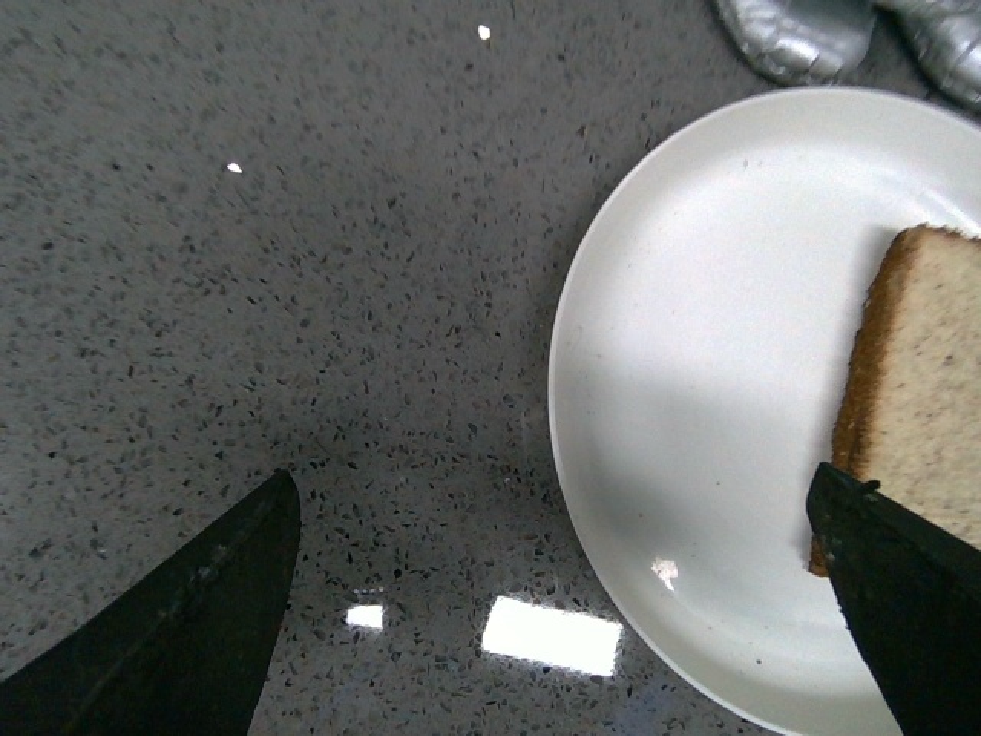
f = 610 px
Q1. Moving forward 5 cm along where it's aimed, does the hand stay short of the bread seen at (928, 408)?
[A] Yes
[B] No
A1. [A] Yes

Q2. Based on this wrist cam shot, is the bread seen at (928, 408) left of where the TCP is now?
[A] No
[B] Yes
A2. [A] No

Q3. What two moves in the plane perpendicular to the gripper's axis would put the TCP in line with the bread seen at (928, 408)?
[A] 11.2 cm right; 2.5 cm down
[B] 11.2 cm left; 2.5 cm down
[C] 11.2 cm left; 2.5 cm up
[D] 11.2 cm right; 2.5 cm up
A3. [A] 11.2 cm right; 2.5 cm down

